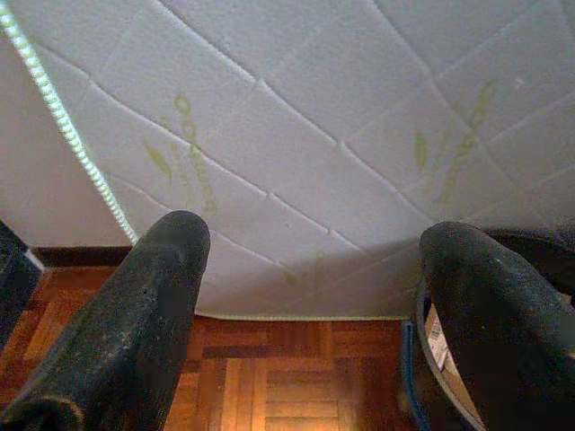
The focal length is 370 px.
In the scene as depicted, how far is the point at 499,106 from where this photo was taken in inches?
13.30

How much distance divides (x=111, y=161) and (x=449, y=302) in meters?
0.379

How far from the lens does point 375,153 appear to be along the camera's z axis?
378 millimetres

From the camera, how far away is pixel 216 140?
1.186 ft

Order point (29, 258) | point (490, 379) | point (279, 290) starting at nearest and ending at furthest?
point (490, 379), point (279, 290), point (29, 258)

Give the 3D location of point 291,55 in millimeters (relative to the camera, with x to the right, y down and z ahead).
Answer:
(1, -129, 296)

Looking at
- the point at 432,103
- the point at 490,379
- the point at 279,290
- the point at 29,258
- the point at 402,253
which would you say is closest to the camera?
the point at 490,379

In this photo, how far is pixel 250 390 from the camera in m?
0.646

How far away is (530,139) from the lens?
36.9 cm

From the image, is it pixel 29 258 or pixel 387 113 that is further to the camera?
pixel 29 258

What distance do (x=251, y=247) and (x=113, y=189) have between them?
18.8 centimetres

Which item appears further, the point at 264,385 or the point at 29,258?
the point at 29,258

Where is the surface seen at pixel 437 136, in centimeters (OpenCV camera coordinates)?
(14.7, -7.7, 36.3)

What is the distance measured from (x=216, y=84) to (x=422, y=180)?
244 mm

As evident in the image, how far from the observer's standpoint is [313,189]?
419mm

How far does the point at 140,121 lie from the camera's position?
34.4 cm

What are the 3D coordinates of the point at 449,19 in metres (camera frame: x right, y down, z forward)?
(0.121, -0.148, 0.276)

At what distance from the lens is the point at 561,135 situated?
36.4 cm

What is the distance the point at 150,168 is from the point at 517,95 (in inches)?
14.37

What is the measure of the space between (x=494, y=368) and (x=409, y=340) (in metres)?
0.384

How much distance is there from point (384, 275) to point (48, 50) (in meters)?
0.495

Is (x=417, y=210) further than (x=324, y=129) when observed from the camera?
Yes

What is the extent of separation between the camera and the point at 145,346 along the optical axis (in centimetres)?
6.0
